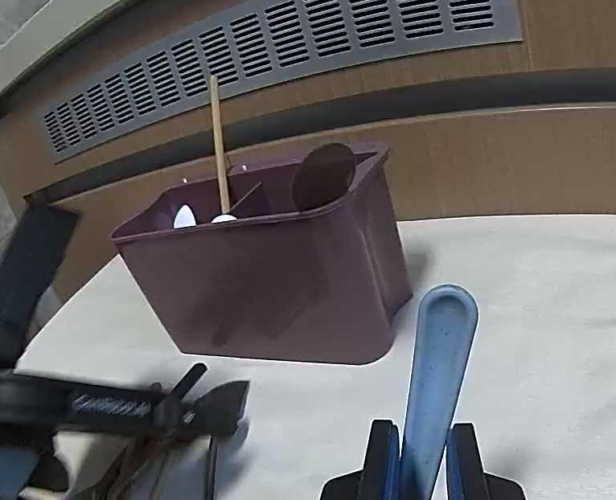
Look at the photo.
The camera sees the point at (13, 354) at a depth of 7 in.
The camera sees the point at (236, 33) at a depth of 16 in.
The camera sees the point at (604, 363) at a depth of 8 in.
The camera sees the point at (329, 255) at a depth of 10 in.
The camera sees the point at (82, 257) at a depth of 28 in.
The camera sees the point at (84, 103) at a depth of 21 in.
